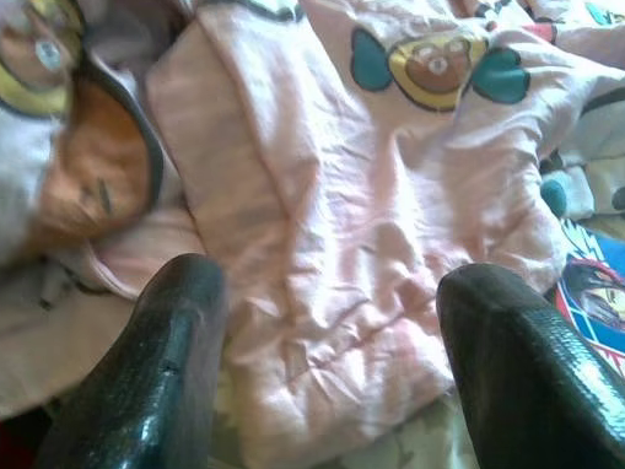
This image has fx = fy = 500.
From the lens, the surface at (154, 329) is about 69 millimeters away.
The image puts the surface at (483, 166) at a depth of 356 millimeters.
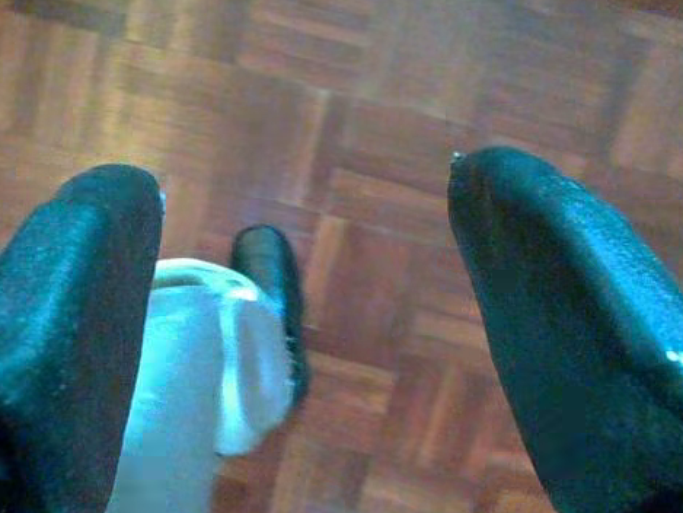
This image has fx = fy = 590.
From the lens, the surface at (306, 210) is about 657 millimeters away.
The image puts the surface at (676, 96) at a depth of 650 millimeters.
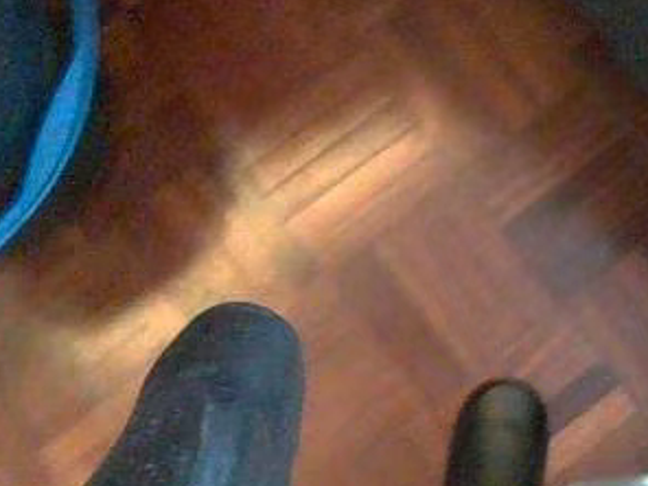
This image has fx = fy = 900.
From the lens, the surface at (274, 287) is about 680 millimeters away.
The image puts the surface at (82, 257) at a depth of 697 millimeters.
